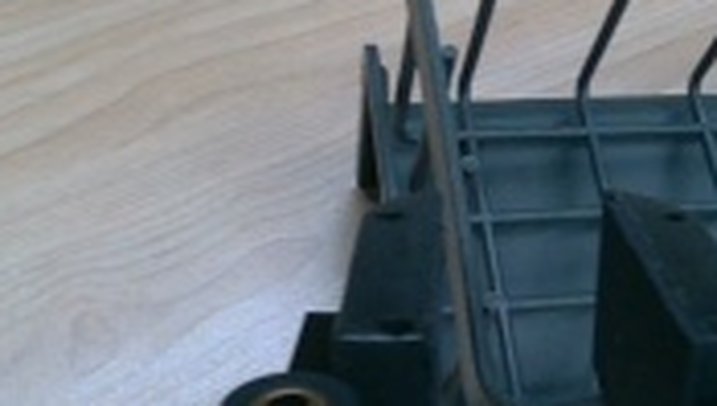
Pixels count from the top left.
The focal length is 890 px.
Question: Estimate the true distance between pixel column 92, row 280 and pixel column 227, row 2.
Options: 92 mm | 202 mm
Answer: 92 mm

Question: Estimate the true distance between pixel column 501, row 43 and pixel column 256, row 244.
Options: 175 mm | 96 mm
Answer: 96 mm

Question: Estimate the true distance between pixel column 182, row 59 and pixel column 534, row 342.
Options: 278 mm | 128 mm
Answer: 128 mm

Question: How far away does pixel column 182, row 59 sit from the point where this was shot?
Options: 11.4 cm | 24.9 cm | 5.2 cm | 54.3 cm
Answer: 24.9 cm

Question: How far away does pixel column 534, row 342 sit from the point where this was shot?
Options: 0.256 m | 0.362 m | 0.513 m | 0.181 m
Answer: 0.181 m

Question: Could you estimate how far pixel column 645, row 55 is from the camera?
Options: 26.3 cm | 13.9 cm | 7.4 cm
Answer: 26.3 cm

